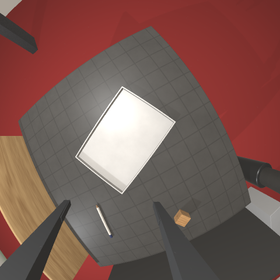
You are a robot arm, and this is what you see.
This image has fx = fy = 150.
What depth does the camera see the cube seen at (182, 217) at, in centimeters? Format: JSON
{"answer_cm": 38.4}
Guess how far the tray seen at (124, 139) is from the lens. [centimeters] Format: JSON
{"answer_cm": 42.6}
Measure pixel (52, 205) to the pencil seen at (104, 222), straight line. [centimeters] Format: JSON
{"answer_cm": 36.2}
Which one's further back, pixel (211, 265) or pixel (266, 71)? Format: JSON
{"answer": "pixel (266, 71)"}
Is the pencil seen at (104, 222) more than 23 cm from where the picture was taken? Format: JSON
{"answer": true}
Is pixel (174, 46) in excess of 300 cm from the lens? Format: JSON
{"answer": false}
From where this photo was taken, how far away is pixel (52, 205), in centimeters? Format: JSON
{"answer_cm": 59.2}
